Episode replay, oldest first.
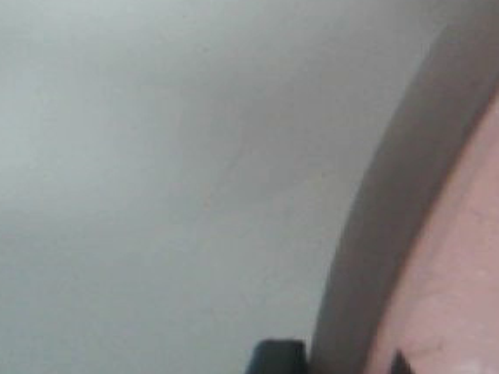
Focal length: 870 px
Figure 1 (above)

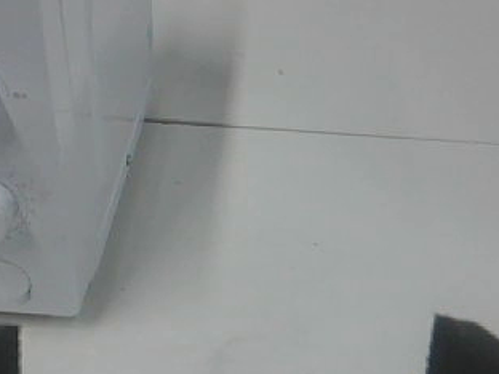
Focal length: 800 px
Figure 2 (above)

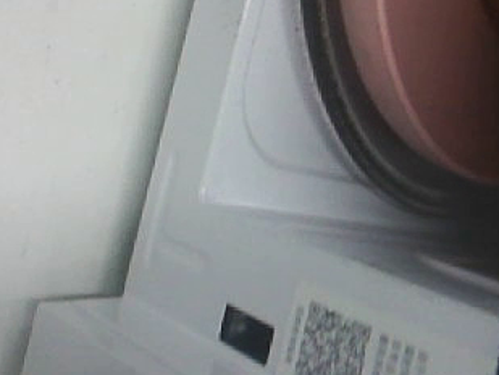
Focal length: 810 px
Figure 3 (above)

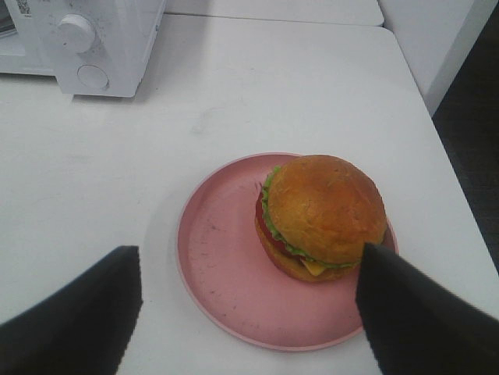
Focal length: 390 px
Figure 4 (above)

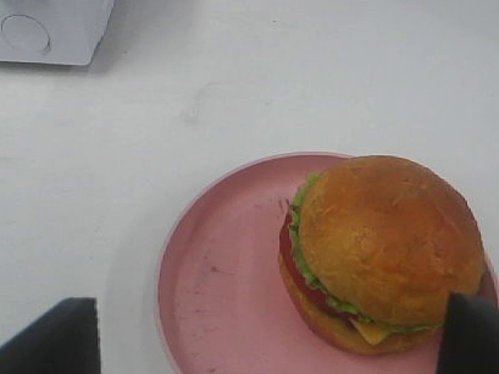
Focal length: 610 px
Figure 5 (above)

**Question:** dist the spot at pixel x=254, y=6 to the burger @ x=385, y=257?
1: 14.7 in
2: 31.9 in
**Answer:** 1

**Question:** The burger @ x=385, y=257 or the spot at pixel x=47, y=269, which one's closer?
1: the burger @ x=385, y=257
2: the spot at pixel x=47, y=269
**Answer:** 1

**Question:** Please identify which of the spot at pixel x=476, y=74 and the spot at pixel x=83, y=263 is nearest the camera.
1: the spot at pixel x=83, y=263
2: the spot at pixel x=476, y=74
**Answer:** 1

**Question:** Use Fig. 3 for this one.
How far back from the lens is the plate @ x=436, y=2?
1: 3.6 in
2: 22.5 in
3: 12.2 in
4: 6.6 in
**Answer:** 3

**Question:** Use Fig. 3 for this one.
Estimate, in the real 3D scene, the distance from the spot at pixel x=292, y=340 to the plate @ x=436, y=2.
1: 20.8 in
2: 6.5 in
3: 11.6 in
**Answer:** 2

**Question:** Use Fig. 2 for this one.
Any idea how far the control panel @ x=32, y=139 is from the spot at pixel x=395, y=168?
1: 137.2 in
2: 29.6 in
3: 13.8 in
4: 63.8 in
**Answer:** 3

